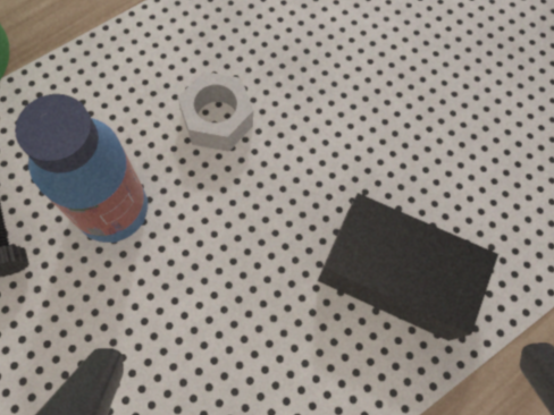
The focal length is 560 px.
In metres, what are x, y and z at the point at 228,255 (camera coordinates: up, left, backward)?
(-0.027, 0.027, -0.314)

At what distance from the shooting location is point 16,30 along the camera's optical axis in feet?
1.167

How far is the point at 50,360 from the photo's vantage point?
29.1 centimetres

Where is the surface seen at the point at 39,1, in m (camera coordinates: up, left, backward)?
(0.134, 0.155, -0.363)

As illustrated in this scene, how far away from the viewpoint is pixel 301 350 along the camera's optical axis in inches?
11.79

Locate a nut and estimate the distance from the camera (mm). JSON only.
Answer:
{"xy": [210, 94], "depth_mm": 335}

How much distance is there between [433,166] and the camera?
1.109 feet

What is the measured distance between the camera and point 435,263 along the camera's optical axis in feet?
0.933

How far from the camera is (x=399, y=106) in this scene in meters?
0.350

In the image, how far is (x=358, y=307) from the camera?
0.309 m

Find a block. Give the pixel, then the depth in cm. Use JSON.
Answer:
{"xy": [409, 269], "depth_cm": 28.3}

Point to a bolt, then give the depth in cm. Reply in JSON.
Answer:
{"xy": [1, 252], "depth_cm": 28.6}

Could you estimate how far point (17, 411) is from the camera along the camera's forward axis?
28.3cm

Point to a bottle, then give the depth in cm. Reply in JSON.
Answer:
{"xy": [82, 168], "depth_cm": 23.5}
